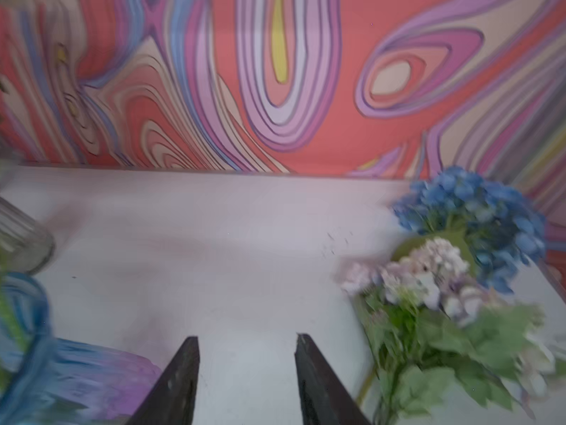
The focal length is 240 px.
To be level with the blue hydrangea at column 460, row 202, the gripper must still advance 0.250m.
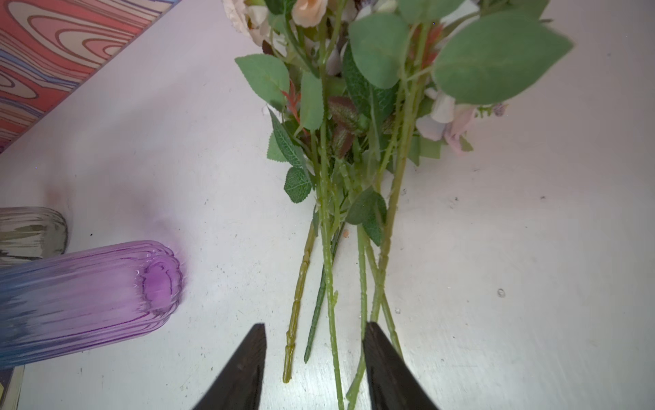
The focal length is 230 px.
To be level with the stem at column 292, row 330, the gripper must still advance 0.090m.
